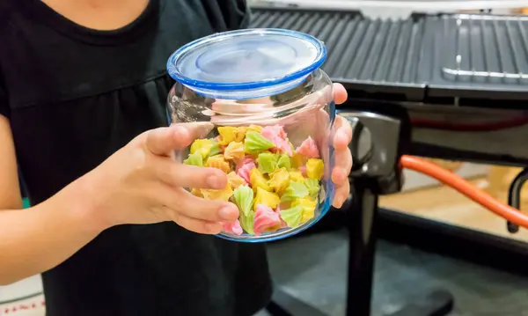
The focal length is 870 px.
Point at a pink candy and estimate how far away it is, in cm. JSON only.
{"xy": [278, 138], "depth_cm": 54.7}
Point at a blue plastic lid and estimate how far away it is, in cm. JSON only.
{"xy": [246, 62], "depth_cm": 57.4}
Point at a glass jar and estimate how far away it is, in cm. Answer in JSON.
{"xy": [259, 126], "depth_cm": 54.8}
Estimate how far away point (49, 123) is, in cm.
66.3
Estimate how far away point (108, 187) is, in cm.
58.0
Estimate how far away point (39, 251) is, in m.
0.626
